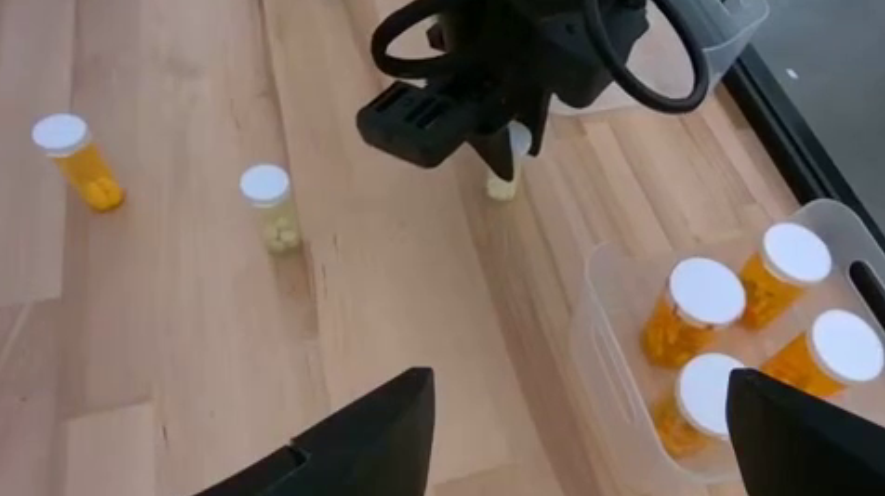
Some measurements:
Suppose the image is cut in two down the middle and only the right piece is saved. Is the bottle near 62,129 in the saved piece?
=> no
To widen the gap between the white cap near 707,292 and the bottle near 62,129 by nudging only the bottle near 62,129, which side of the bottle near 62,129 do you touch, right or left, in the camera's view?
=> right
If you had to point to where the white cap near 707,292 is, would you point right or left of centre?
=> right
